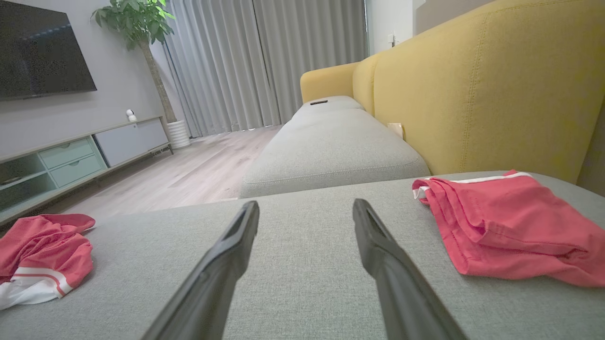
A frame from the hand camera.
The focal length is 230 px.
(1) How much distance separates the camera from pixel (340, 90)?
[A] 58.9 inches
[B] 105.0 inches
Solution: [B] 105.0 inches
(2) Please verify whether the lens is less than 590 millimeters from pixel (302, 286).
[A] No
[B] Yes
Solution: [B] Yes
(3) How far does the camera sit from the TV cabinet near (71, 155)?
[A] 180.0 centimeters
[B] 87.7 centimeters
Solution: [A] 180.0 centimeters
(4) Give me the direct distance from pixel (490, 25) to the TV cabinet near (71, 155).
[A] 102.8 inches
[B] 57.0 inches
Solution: [A] 102.8 inches
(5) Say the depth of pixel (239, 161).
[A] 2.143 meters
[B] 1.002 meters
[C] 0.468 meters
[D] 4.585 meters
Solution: [A] 2.143 meters
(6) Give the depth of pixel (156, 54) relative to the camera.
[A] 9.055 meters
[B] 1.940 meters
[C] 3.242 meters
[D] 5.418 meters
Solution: [C] 3.242 meters
